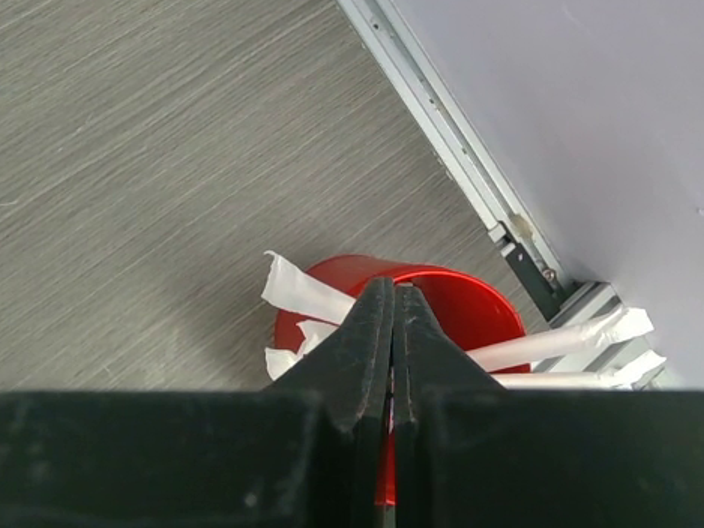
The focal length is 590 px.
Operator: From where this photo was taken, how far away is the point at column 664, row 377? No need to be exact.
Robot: 47 cm
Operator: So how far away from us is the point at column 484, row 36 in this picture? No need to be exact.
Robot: 38 cm
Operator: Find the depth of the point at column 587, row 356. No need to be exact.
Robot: 45 cm
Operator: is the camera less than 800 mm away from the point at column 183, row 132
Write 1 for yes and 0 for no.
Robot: 1
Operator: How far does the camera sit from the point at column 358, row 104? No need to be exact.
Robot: 40 cm
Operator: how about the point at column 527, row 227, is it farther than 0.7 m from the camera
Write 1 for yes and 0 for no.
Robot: 0
